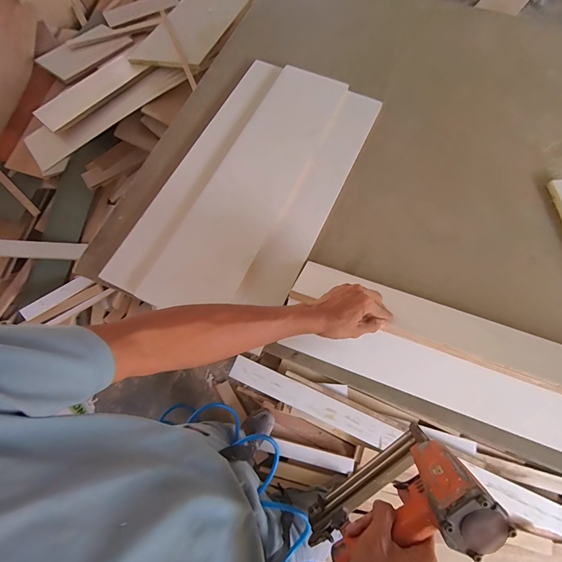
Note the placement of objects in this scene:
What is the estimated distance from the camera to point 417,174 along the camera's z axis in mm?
792

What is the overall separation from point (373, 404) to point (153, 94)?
1.44 m

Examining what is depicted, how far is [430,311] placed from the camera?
59.1 cm

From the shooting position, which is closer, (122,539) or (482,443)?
(122,539)

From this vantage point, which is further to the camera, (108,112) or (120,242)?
(108,112)

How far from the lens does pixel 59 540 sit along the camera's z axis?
214mm

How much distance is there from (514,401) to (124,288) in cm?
73.3

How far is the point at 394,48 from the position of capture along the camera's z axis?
0.98 metres

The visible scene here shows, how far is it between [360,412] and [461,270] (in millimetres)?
737

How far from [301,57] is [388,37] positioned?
0.31m

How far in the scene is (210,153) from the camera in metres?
0.76

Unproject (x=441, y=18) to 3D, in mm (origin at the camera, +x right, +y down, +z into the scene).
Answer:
(532, -871, 1056)

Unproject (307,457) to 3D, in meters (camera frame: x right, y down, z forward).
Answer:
(0.101, 0.665, 1.203)

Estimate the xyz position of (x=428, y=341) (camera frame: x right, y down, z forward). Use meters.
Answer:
(0.242, 0.100, 0.525)

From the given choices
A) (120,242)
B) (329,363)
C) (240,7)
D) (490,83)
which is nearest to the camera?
(329,363)

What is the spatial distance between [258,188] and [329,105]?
0.33m

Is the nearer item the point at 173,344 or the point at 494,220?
the point at 173,344

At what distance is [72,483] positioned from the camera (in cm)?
25.0

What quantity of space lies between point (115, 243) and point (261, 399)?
87.6 centimetres

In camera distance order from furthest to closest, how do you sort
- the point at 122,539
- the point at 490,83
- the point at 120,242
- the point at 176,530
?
the point at 490,83, the point at 120,242, the point at 176,530, the point at 122,539

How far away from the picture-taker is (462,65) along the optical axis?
0.94 m

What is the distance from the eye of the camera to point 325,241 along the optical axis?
705 millimetres

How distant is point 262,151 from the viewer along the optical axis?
2.448 ft
